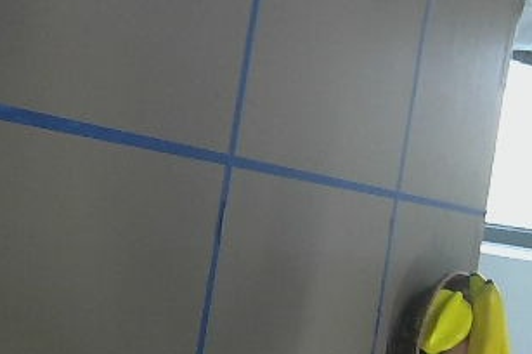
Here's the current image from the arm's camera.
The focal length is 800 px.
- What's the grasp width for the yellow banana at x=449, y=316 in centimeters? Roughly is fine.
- 6 cm.
